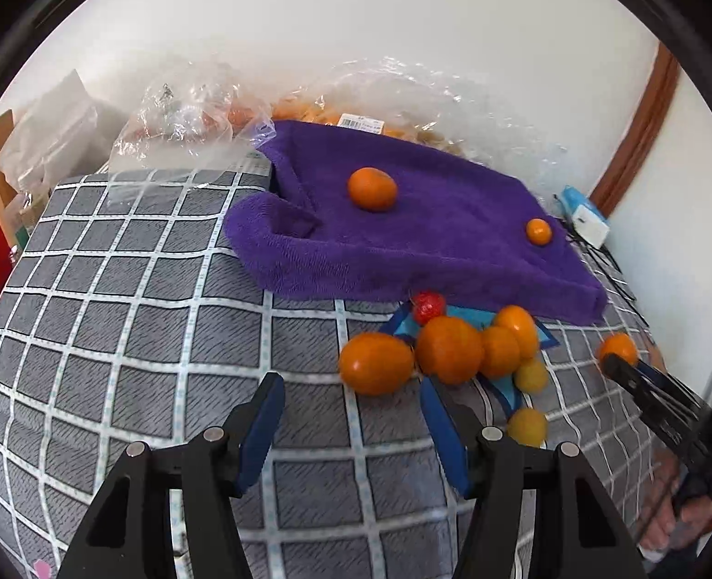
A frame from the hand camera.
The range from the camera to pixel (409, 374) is 130 millimeters.
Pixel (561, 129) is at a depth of 401 millimeters.
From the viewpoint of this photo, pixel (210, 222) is 182 millimeters away.
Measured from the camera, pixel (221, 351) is 127 millimeters away.
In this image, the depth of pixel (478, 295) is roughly 182 millimeters.
